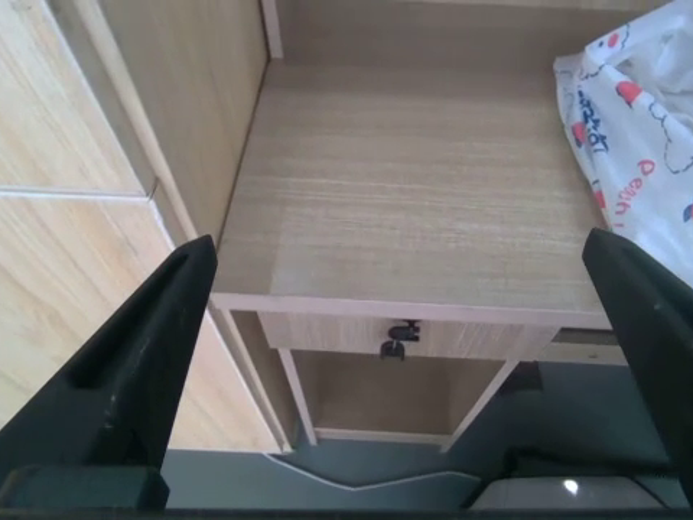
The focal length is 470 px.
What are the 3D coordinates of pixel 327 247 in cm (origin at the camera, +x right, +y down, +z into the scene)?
(-1.6, -1.0, 39.9)

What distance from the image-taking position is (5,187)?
0.28 meters

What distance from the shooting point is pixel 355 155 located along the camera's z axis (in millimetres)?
460

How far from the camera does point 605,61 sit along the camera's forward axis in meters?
0.46

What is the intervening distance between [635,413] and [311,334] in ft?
2.93

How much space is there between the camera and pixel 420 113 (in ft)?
1.63

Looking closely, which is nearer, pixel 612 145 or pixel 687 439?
pixel 687 439

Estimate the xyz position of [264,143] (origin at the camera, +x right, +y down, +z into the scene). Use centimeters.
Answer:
(-8.0, -11.4, 46.6)

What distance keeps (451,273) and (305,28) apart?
1.244 feet

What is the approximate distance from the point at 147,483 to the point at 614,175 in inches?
16.44

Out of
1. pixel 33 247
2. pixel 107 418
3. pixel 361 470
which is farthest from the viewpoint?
pixel 361 470

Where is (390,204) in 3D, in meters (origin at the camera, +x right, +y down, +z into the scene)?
(0.040, -0.050, 0.426)

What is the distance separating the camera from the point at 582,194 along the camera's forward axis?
1.436 feet

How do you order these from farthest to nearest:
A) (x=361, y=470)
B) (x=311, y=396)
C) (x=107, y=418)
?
(x=361, y=470) → (x=311, y=396) → (x=107, y=418)

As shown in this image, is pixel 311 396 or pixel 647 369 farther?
pixel 311 396

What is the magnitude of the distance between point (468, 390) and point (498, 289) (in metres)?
0.39

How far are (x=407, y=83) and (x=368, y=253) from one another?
237mm

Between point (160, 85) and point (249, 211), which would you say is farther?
point (249, 211)

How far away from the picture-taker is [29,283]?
1.257 feet

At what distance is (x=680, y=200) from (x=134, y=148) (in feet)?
1.20

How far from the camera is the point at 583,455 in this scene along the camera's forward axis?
3.107 ft

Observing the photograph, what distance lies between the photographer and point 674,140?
13.64 inches

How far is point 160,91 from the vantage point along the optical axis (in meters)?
0.28
